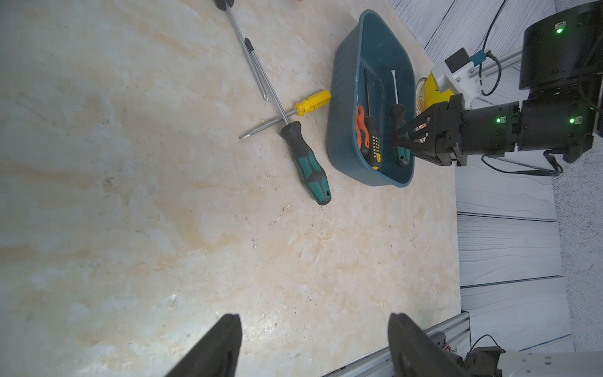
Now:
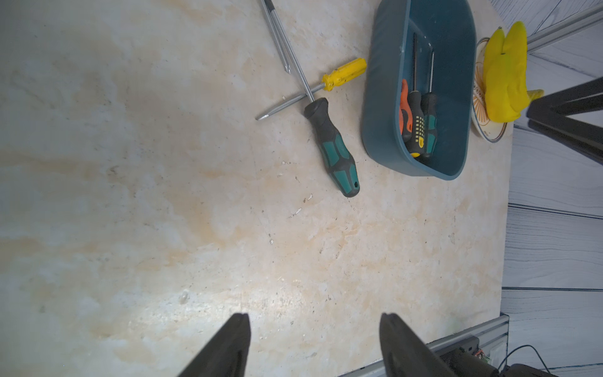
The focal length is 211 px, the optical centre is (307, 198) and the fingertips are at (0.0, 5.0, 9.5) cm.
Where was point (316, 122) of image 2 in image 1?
[291, 141]
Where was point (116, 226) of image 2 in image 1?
[109, 233]
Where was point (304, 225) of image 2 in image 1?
[284, 231]
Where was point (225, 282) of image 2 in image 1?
[213, 286]
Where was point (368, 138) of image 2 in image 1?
[333, 153]
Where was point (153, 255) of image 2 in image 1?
[143, 261]
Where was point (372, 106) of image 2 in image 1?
[333, 125]
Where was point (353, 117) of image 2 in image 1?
[322, 137]
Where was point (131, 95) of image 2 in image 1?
[128, 116]
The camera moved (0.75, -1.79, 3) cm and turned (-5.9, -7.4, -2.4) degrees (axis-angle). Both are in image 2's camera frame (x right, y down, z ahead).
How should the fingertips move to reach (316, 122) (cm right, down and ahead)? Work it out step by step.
In image 1: (291, 141)
Lens distortion: small
Corrected for the turn = (291, 141) rotated by (5.9, 7.4, 2.4) degrees = (321, 117)
Parallax in x = 321 - 316 = 5 px, too small to triangulate
Depth by eye: about 22.8 cm
Right of the camera: about 0.9 cm
Down from the camera: about -7.7 cm
From the fingertips = (right, down, depth) - fingertips = (0.9, -7.7, 22.8) - (0.0, 5.0, 9.5) = (0.9, -12.7, 13.3) cm
Between the fingers? no
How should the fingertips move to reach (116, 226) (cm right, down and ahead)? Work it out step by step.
In image 1: (109, 233)
Lens distortion: small
Corrected for the turn = (109, 233) rotated by (5.9, 7.4, 2.4) degrees = (156, 202)
Parallax in x = 156 - 116 = 40 px
Pixels from centre = 156 - 307 = -151 px
Depth = (focal length * move right - pixels from centre * move ahead) / parallax = (211 * 0.75 - (-151) * 3) / 40 = (158.25 - (-453)) / 40 = 611.25 / 40 = 15.3 cm
Right of the camera = (x - centre x) * depth / focal length = (116 - 307) * 15.3 / 211 = -13.8 cm
Down from the camera = (y - centre y) * depth / focal length = (226 - 198) * 15.3 / 211 = 2.0 cm
From the fingertips = (right, down, depth) - fingertips = (-13.8, 2.0, 15.3) - (0.0, 5.0, 9.5) = (-13.8, -3.0, 5.8) cm
Between the fingers? no
